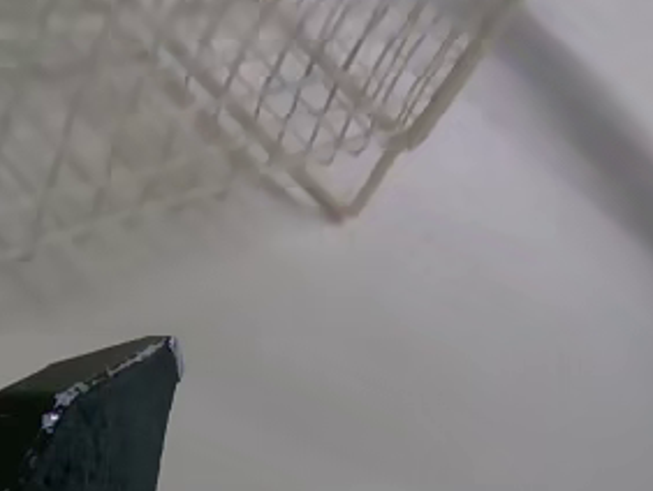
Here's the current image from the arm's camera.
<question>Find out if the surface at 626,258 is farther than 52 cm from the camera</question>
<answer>nope</answer>
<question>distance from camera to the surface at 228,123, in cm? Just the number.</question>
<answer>27.7</answer>
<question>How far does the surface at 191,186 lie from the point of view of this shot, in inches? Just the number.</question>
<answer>10.1</answer>
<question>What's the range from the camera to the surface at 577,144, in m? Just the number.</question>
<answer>0.379</answer>
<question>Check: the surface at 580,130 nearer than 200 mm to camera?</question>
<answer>nope</answer>
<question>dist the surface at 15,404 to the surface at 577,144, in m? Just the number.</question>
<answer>0.335</answer>
